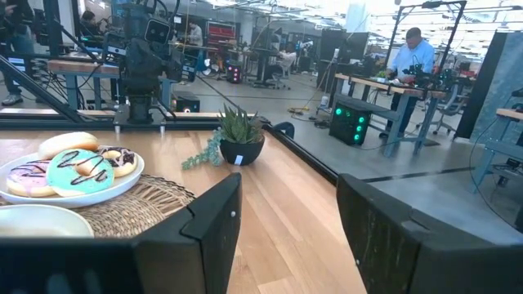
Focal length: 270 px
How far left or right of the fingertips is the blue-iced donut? 10.5 inches to the left.
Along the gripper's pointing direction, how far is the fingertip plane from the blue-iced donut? 9.3 inches.
